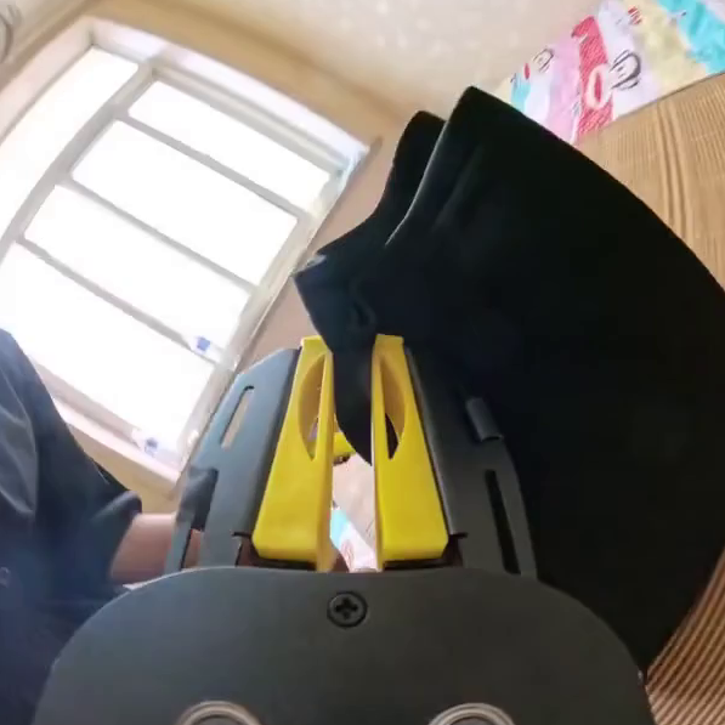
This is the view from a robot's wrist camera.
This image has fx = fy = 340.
Query: Less than 10 feet from the camera: is that where the surface at (284, 310) is? Yes or no?
Result: yes
Query: Estimate depth: the surface at (394, 61). No need to be exact.
Result: 4 feet
Query: i need the depth for the surface at (249, 282)
No need to be exact.
Result: 6 feet
